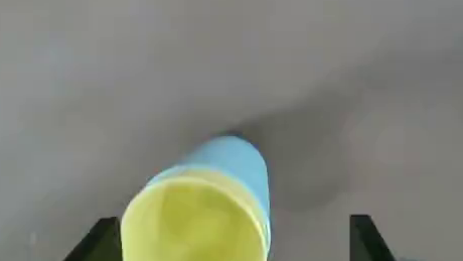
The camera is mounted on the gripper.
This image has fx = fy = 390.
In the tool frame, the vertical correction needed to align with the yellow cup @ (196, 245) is 4.1cm down.
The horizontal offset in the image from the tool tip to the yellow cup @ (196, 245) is 2.6cm to the left.
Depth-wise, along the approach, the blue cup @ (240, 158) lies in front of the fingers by 8.3cm.
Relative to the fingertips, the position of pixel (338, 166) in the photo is higher.
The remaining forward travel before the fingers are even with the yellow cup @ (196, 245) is 5.3cm.
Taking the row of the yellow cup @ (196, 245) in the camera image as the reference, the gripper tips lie above it.
